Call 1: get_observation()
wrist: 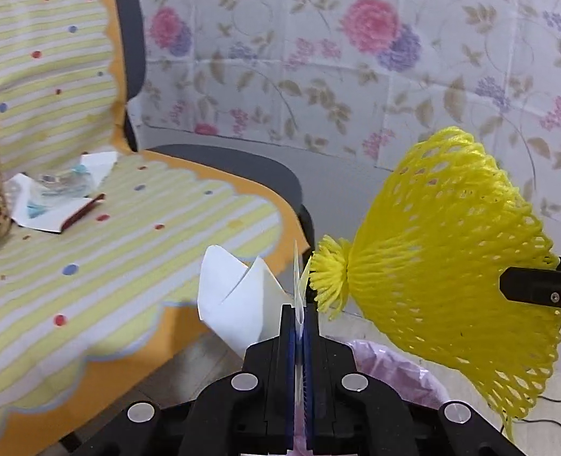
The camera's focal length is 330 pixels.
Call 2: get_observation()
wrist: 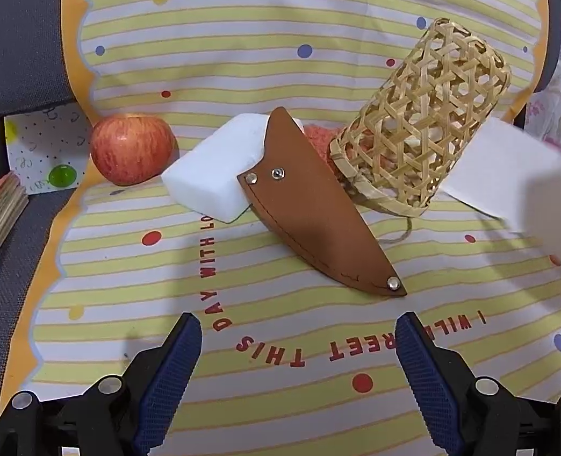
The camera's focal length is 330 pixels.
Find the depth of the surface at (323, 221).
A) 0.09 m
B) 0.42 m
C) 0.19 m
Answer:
C) 0.19 m
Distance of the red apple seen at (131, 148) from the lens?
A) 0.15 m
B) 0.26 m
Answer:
B) 0.26 m
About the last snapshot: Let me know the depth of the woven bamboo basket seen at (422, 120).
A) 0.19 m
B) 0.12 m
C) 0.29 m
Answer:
A) 0.19 m
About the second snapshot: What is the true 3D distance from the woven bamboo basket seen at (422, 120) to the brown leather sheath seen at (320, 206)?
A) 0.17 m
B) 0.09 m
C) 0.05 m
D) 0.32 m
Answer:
B) 0.09 m
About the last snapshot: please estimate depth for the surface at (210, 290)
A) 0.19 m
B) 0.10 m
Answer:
A) 0.19 m
